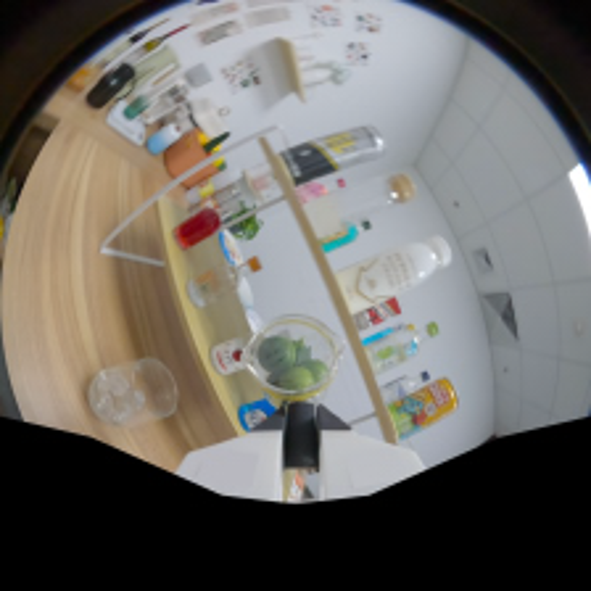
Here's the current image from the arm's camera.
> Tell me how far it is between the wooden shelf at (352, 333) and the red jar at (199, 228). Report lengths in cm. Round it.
23
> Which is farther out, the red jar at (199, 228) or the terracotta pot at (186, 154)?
terracotta pot
